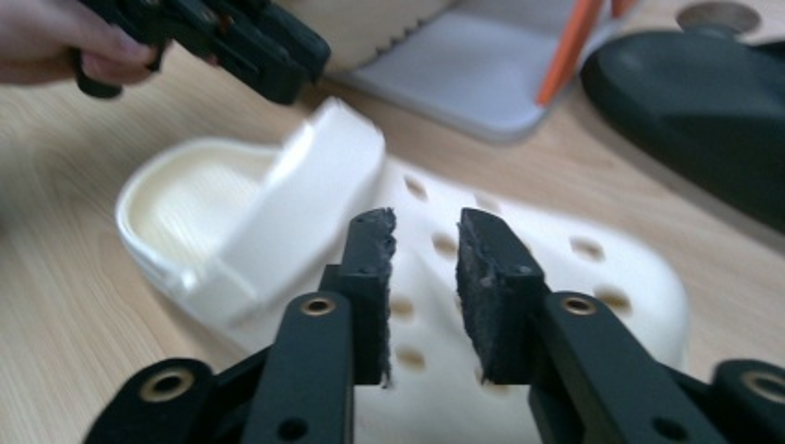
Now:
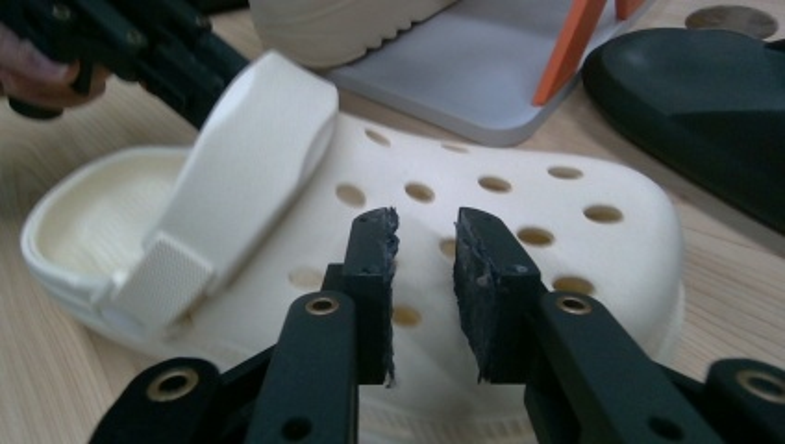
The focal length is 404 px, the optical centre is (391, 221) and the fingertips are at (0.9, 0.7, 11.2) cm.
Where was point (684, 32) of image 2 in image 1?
[675, 35]
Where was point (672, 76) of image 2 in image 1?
[664, 79]
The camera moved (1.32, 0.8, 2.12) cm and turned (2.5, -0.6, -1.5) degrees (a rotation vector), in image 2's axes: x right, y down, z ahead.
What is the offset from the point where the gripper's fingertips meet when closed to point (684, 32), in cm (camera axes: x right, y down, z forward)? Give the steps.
Match in image 1: (675, 35)
Lens distortion: small
Corrected for the turn = (675, 35) rotated by (-2.5, 0.6, 1.5) degrees = (681, 62)
Parallax in y = 62 - 32 = 30 px
Pixels from centre = 62 - 221 = -159 px
Depth = (focal length * move down - pixels from centre * move ahead) / parallax = (404 * 0.8 - (-159) * 2.12) / 30 = (323.2 - (-337.08)) / 30 = 660.28 / 30 = 22.0 cm
Right of the camera: about 16.1 cm
Down from the camera: about -10.4 cm
From the fingertips = (right, down, depth) - fingertips = (16.1, -10.4, 22.0) - (0.9, 0.7, 11.2) = (15.2, -11.1, 10.8) cm
Between the fingers? no
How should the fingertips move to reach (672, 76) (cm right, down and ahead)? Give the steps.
Match in image 1: (664, 79)
Lens distortion: small
Corrected for the turn = (664, 79) rotated by (-2.5, 0.6, 1.5) degrees = (670, 105)
Parallax in y = 105 - 76 = 29 px
Pixels from centre = 105 - 221 = -116 px
Depth = (focal length * move down - pixels from centre * move ahead) / parallax = (404 * 0.8 - (-116) * 2.12) / 29 = (323.2 - (-245.92)) / 29 = 569.12 / 29 = 19.6 cm
Right of the camera: about 13.8 cm
Down from the camera: about -7.1 cm
From the fingertips = (right, down, depth) - fingertips = (13.8, -7.1, 19.6) - (0.9, 0.7, 11.2) = (12.9, -7.8, 8.4) cm
Between the fingers? no
